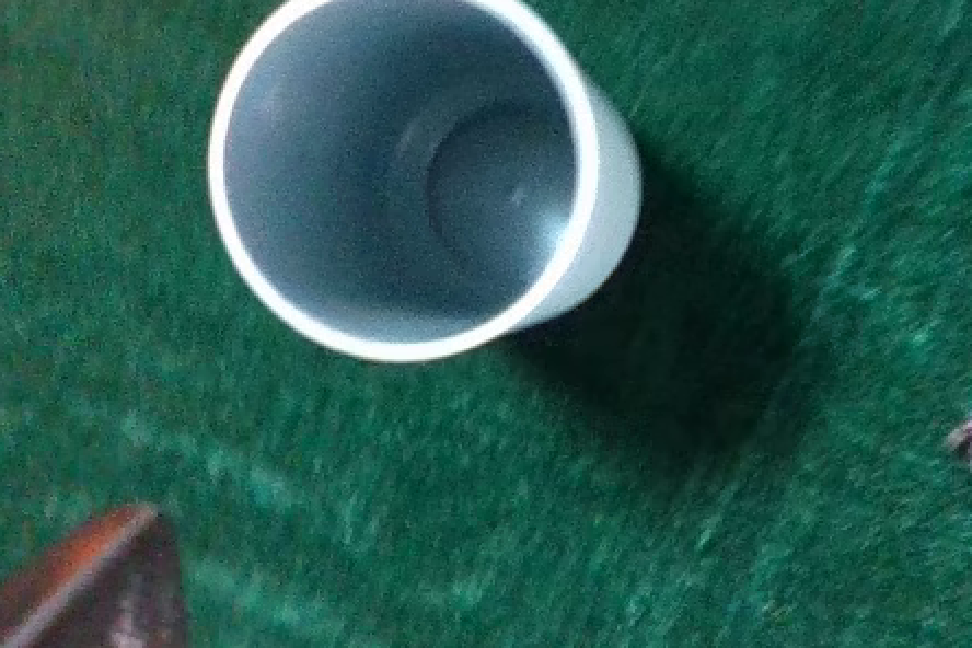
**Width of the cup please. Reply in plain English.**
7.3 cm, roughly.

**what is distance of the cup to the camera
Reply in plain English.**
Close to 34.8 cm.

